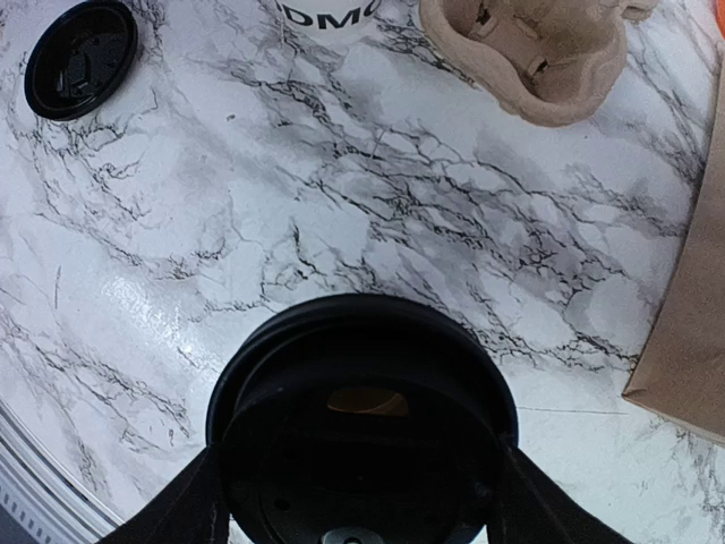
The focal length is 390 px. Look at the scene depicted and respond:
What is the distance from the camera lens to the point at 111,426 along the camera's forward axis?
0.693 feet

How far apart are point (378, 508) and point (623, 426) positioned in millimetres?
236

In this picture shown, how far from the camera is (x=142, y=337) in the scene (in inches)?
8.24

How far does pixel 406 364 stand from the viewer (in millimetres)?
79

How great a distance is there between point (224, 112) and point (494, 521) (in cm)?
22.7

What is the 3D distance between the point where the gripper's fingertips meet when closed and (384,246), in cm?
13.3

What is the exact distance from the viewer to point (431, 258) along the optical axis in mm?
210

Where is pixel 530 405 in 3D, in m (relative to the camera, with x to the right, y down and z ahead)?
(0.109, 0.084, 0.214)

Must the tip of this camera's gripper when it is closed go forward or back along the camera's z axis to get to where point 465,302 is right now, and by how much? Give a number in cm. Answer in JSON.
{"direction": "forward", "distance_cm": 11.8}

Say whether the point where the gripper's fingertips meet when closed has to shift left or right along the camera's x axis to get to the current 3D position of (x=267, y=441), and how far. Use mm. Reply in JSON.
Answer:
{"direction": "left", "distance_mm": 20}

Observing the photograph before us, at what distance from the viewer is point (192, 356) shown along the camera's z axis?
210 millimetres

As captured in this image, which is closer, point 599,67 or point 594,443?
point 599,67

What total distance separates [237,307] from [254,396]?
0.443 ft

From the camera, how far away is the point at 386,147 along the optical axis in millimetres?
208

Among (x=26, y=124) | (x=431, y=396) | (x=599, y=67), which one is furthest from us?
(x=26, y=124)

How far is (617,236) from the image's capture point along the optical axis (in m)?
0.21

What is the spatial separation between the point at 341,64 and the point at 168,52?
11.2 cm

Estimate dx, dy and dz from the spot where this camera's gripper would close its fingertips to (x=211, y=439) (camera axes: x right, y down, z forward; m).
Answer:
(-0.040, -0.005, 0.002)

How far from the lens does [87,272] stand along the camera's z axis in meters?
0.21

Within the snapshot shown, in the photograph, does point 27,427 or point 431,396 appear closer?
point 431,396

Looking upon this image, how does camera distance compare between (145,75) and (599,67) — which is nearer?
(599,67)

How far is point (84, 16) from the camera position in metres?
0.18

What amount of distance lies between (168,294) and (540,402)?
0.767 ft

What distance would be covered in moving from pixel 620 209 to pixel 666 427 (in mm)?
177

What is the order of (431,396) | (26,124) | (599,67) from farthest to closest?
(26,124) > (599,67) > (431,396)

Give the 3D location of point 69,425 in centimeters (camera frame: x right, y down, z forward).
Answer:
(-20.1, 11.1, 21.1)

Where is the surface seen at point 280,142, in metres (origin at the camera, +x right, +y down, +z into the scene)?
(-0.040, -0.070, 0.207)
